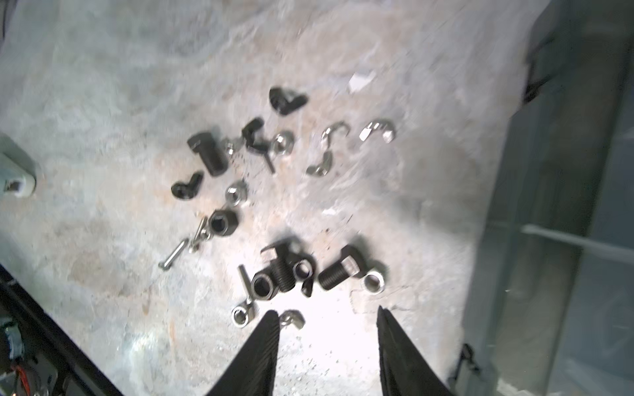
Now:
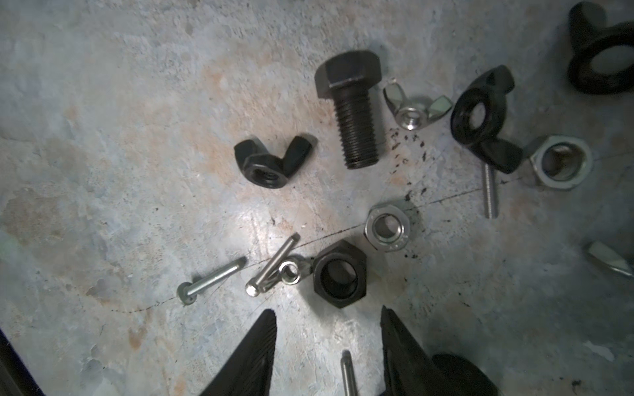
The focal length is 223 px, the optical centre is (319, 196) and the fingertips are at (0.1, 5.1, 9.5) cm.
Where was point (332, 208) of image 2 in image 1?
[217, 198]
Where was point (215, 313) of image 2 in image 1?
[180, 274]
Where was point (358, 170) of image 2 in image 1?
[222, 177]
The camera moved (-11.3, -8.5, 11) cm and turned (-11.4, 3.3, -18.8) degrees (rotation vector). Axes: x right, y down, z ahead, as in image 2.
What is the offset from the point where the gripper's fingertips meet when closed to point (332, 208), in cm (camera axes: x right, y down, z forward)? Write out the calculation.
In image 1: (217, 198)
Lens distortion: small
Corrected for the turn = (217, 198) rotated by (11.4, -3.3, 18.8) degrees = (210, 116)
Disparity in x = 210 − 332 = -122 px
Pixels from centre = 210 − 319 = -109 px
Depth = (focal length × move right − pixels from centre × move ahead) / disparity = (223 × (-11.3) − (-109) × 11) / (-122) = (-2519.9 − (-1199)) / (-122) = -1320.9 / (-122) = 10.8 cm
Right of the camera = (x − centre x) × depth / focal length = (332 − 319) × 10.8 / 223 = 0.6 cm
Down from the camera = (y − centre y) × depth / focal length = (208 − 196) × 10.8 / 223 = 0.6 cm
Offset = (right, down, depth) − fingertips = (0.6, 0.6, 10.8) − (0.1, 5.1, 9.5) = (0.5, -4.5, 1.3) cm
Would the fingertips close on that exact spot? no
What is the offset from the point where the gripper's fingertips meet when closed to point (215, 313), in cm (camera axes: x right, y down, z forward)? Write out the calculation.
In image 1: (180, 274)
Lens distortion: small
Corrected for the turn = (180, 274) rotated by (11.4, -3.3, 18.8) degrees = (155, 179)
Disparity in y = 179 − 313 = -134 px
Pixels from centre = 179 − 196 = -17 px
Depth = (focal length × move down − pixels from centre × move ahead) / disparity = (223 × (-8.5) − (-17) × 11) / (-134) = (-1895.5 − (-187)) / (-134) = -1708.5 / (-134) = 12.8 cm
Right of the camera ≈ -6.0 cm
Down from the camera ≈ 6.3 cm
Offset = (right, down, depth) − fingertips = (-6.0, 6.3, 12.8) − (0.1, 5.1, 9.5) = (-6.1, 1.2, 3.3) cm
Would the fingertips close on that exact spot? no
